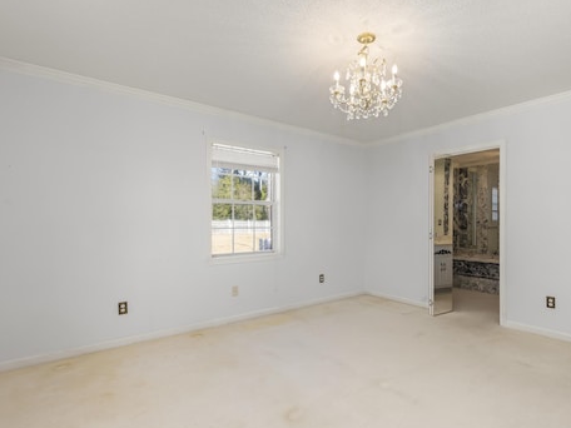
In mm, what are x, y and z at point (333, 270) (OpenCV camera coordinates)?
(729, 849, 5031)

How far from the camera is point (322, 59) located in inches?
107

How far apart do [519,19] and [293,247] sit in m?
3.32

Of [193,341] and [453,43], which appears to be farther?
[193,341]

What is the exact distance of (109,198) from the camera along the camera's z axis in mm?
3394

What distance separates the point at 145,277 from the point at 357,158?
3.42 m

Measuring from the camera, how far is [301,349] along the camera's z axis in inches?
124

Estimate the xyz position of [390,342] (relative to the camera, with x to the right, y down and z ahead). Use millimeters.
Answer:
(1032, 1261, 3245)

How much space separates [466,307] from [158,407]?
397cm

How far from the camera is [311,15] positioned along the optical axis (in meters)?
2.15

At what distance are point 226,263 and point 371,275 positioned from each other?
94.2 inches

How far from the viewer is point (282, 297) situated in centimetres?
449

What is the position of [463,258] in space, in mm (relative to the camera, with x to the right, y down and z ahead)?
(3279, 816, 6007)

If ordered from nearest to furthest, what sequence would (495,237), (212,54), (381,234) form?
(212,54) < (381,234) < (495,237)

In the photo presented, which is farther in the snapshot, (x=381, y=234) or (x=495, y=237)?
(x=495, y=237)

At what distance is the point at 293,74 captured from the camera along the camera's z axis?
9.91 ft

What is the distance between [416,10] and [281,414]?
101 inches

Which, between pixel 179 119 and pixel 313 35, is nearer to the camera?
pixel 313 35

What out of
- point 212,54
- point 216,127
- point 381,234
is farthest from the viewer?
point 381,234

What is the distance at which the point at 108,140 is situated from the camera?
11.2 feet

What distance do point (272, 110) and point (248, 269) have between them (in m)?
1.88

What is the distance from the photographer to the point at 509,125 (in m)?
3.65

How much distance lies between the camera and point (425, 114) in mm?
3946
